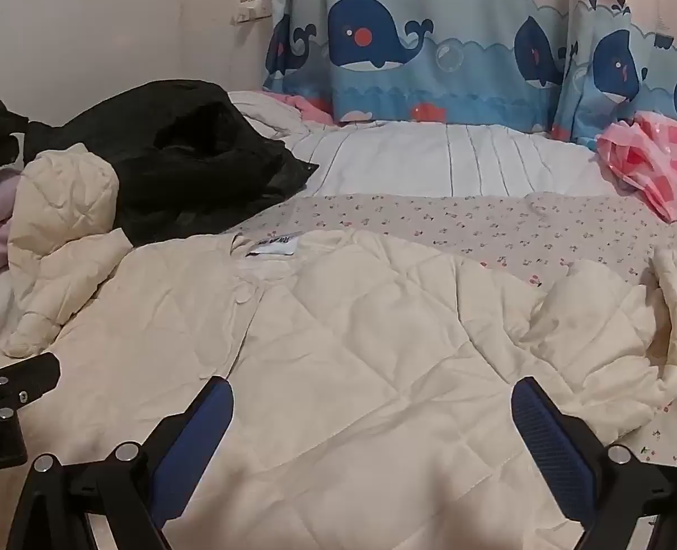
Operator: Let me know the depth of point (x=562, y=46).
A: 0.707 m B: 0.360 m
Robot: A: 0.707 m
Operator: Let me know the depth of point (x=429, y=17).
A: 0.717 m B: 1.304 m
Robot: A: 0.717 m
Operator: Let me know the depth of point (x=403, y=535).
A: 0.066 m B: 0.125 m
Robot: B: 0.125 m
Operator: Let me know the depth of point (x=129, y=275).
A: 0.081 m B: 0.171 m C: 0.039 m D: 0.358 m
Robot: D: 0.358 m
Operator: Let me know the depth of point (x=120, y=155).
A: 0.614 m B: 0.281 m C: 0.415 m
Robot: C: 0.415 m
